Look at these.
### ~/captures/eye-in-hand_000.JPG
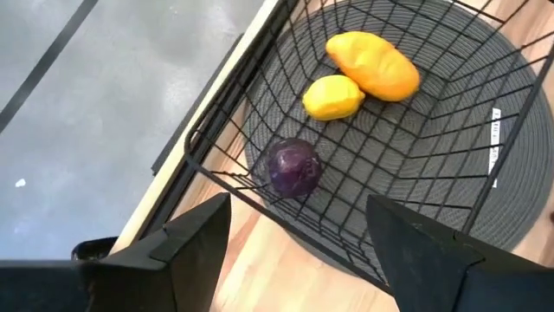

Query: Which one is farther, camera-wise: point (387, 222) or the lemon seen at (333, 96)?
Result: the lemon seen at (333, 96)
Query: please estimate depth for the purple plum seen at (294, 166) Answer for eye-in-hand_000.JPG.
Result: 287 mm
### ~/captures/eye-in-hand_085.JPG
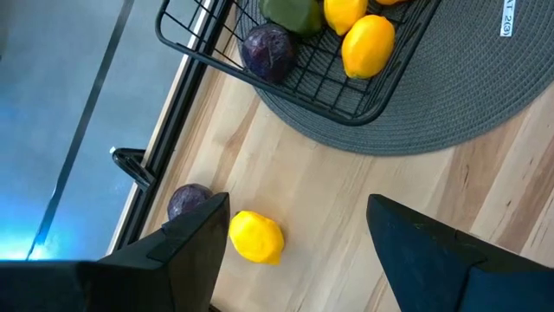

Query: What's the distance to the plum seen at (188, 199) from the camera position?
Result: 326 mm
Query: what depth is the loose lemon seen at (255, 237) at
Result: 305 mm
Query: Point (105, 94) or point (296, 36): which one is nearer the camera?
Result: point (296, 36)
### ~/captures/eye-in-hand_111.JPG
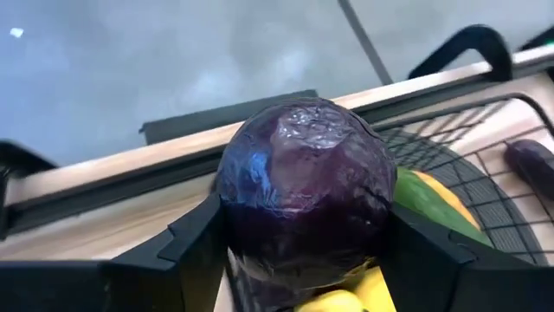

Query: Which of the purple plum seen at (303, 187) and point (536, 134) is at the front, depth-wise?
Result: the purple plum seen at (303, 187)
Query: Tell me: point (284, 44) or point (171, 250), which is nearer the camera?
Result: point (171, 250)
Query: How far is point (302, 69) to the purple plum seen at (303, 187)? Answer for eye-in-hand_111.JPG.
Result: 1430 mm
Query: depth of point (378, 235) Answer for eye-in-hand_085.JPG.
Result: 97 mm
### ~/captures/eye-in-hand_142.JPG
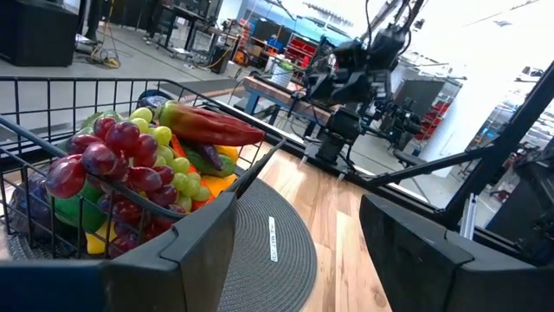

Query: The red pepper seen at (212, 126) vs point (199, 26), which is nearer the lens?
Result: the red pepper seen at (212, 126)
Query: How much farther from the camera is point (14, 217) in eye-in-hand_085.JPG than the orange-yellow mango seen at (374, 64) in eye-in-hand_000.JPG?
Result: 1497 mm
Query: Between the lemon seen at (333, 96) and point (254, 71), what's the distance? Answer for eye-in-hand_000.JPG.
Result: 117 mm
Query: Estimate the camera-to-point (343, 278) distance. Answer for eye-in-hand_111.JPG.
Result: 92 mm
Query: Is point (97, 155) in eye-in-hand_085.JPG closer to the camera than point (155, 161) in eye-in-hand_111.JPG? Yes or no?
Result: no
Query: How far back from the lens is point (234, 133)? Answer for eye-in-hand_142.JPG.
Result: 352 mm
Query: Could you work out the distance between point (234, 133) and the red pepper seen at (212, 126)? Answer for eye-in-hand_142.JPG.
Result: 29 mm
